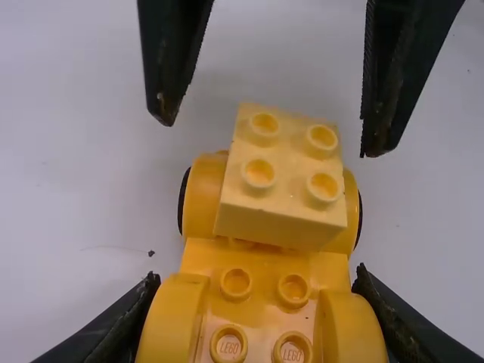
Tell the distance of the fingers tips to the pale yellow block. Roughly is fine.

around 4 cm

